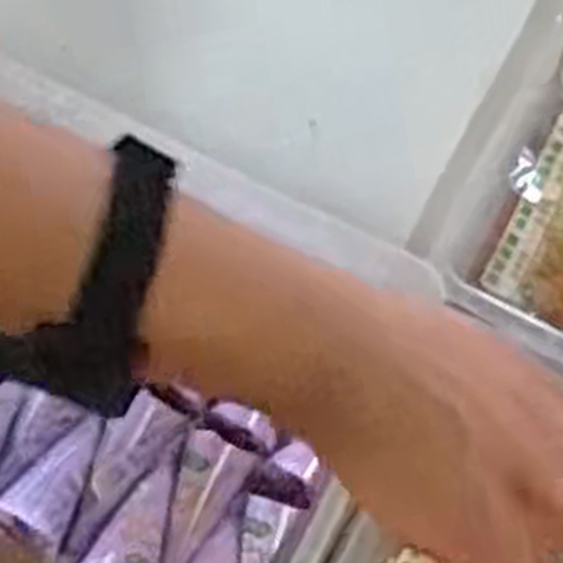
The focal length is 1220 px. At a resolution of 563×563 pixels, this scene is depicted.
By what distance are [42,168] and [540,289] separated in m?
0.303

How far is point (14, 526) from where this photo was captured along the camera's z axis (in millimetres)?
585

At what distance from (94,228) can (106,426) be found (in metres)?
0.252

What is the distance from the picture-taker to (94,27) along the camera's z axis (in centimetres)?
69.2

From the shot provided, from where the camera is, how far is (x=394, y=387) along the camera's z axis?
401 mm

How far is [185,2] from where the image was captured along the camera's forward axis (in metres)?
0.693

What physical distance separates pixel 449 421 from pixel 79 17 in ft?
1.277

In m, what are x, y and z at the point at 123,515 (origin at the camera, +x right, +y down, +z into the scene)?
(-0.075, 0.111, 0.593)

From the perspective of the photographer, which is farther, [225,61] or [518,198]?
[225,61]

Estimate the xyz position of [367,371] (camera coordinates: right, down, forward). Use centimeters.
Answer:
(2.8, 2.9, 39.9)

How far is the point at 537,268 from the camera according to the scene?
1.936 feet

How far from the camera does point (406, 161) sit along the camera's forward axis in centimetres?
64.0

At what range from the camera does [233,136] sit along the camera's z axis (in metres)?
0.660

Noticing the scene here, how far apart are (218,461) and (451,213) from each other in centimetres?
16.7

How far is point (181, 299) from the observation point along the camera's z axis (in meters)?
0.385

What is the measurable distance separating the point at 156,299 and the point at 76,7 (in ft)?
1.191

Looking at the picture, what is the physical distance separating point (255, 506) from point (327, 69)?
0.794ft

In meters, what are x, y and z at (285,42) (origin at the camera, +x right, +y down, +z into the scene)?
(0.002, -0.133, 0.678)

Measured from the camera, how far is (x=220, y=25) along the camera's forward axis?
2.252 feet
